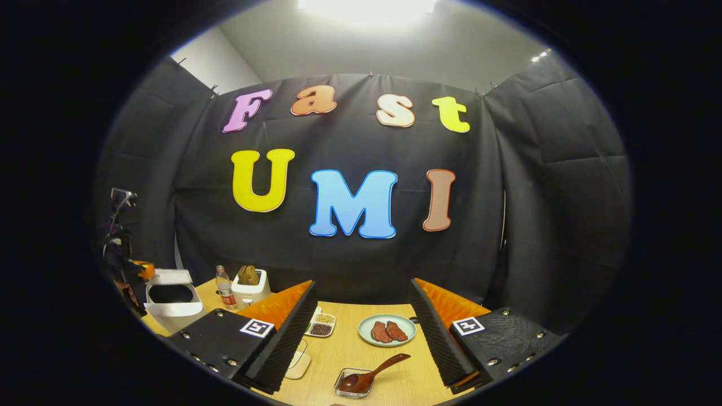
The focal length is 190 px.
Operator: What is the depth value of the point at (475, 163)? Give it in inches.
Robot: 30.3 inches
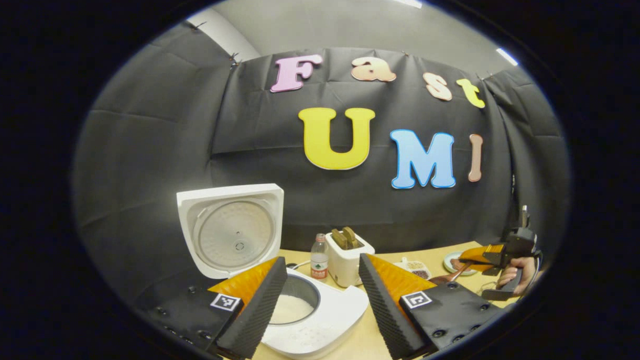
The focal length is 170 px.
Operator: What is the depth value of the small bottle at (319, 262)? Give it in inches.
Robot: 21.0 inches
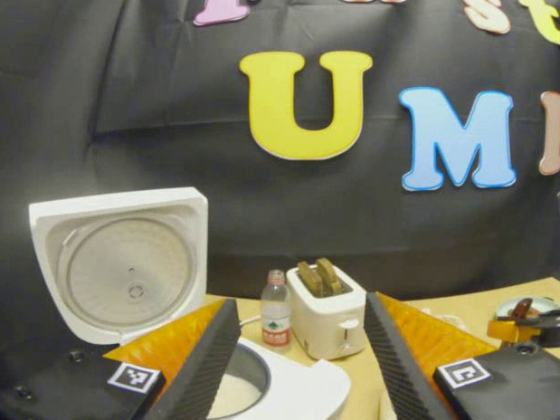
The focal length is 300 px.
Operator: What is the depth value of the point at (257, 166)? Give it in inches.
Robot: 30.4 inches
